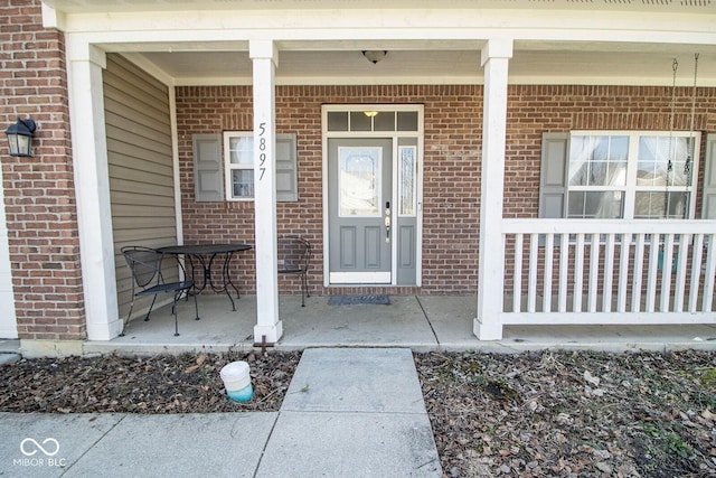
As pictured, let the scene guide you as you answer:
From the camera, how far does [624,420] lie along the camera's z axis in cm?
214

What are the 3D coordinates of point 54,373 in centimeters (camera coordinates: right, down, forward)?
(-245, 108, 274)

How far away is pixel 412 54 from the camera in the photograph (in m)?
3.59

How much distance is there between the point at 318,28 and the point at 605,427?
350 centimetres

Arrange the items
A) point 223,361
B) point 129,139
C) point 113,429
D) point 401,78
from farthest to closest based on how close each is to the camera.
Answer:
point 401,78 > point 129,139 > point 223,361 > point 113,429

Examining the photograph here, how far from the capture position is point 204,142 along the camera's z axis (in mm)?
4375

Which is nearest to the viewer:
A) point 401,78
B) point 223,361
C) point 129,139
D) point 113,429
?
point 113,429

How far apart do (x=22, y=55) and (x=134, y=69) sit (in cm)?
99

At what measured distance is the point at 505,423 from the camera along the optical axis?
210 cm

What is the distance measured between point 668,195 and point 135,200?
6.24 m

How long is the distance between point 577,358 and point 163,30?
14.5 ft

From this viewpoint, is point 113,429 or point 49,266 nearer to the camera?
point 113,429

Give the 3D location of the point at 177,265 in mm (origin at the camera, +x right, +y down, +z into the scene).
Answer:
(-2338, 347, 4391)

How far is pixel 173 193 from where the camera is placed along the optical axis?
14.4ft

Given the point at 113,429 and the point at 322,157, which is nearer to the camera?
the point at 113,429

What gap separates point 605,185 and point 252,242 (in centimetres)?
468

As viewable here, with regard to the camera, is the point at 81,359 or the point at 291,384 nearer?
the point at 291,384

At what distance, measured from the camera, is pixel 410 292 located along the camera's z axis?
14.8 feet

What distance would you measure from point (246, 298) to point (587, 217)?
4.58m

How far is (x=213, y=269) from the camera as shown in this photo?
451 cm

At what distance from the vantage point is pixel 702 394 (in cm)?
240

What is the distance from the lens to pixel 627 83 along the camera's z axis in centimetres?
426

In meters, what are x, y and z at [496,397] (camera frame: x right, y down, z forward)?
(0.96, 1.10, 2.35)
